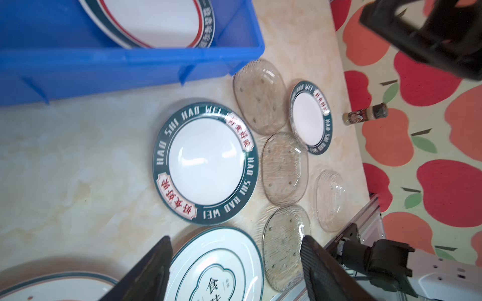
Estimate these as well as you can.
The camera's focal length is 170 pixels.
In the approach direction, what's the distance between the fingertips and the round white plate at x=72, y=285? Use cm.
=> 3.9
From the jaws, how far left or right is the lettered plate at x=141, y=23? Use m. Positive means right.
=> -0.128
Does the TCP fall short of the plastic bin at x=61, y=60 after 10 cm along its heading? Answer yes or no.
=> No
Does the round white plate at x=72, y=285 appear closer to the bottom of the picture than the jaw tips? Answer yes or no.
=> Yes
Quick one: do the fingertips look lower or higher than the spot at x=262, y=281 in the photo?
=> Higher
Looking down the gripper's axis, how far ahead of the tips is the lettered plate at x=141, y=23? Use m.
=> 0.217
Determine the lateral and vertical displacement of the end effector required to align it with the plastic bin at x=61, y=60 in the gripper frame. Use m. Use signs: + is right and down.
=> -0.129, -0.086
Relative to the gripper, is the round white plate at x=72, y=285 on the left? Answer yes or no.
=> Yes
